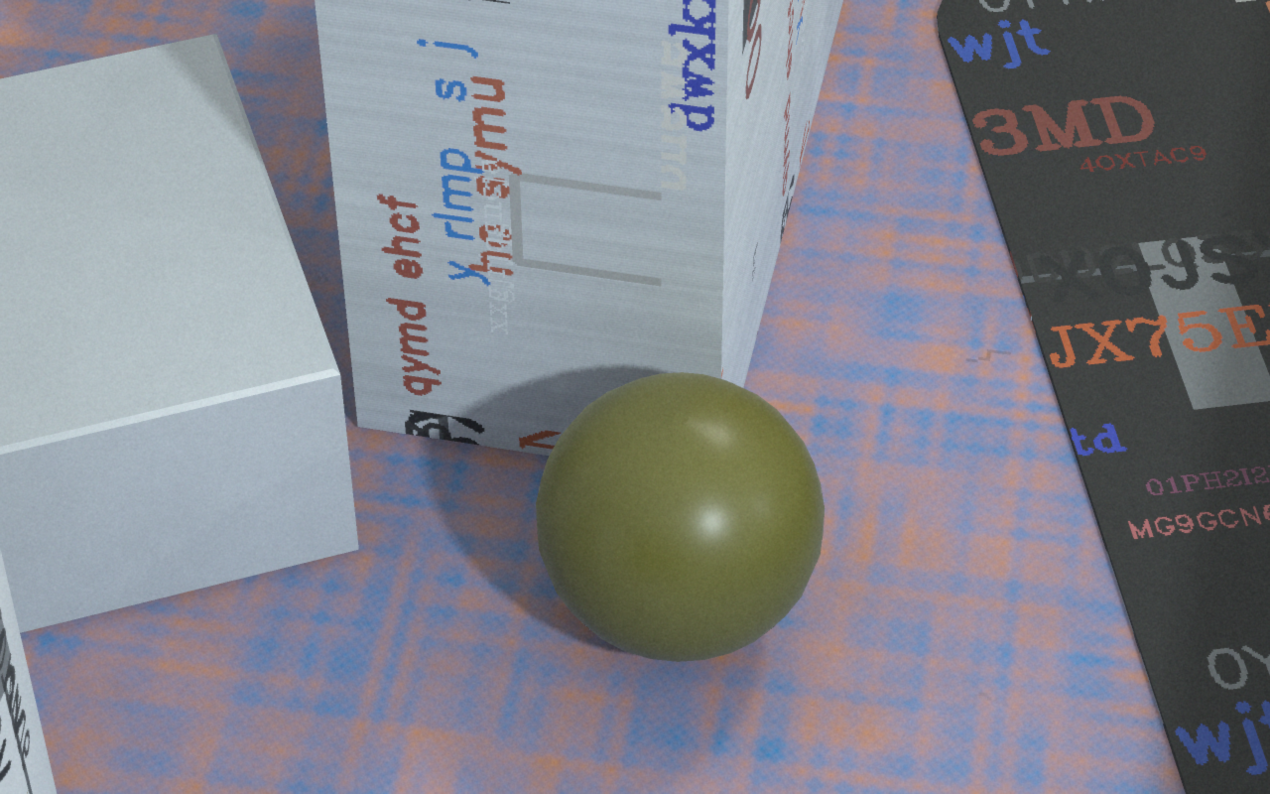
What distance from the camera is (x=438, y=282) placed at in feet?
1.601

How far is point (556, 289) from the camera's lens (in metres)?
0.484

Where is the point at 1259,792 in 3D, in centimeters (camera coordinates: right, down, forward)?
(9.1, 5.7, 46.5)

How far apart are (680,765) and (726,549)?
0.037 metres

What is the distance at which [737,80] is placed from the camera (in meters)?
0.458

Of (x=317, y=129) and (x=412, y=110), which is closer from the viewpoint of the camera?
(x=412, y=110)

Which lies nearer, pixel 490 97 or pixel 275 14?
pixel 490 97

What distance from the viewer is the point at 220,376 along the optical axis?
468 mm

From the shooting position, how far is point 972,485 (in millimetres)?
508

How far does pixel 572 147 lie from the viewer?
46.2cm

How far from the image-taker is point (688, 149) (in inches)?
18.00

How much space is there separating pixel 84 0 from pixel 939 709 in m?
0.221

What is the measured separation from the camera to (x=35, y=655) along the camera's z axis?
0.485 m

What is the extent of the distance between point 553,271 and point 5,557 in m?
0.092

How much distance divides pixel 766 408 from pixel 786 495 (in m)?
0.015

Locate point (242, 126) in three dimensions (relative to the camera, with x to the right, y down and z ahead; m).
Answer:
(-0.062, -0.043, 0.506)

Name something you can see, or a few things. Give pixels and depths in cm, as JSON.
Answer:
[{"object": "ball", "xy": [680, 517], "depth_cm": 45.4}]

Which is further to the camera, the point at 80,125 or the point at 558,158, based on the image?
the point at 80,125
